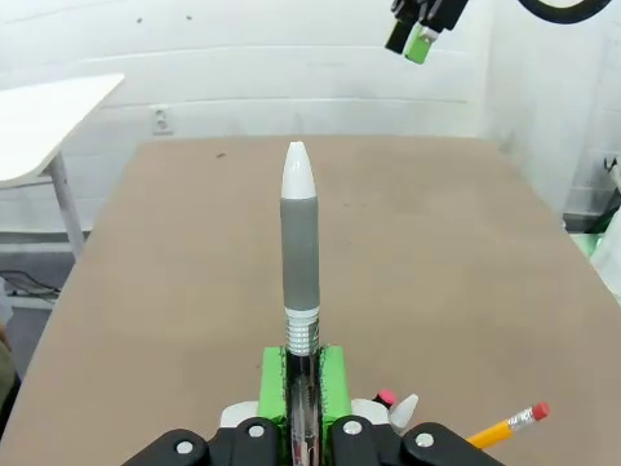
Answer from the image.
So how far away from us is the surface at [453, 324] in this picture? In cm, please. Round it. About 41 centimetres.
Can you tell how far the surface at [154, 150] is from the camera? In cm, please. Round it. About 69 centimetres.
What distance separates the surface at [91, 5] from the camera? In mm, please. About 1396 millimetres.
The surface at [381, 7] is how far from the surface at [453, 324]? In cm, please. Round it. About 138 centimetres.
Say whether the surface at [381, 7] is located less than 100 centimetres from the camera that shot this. No.
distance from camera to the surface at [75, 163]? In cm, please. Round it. About 172 centimetres.
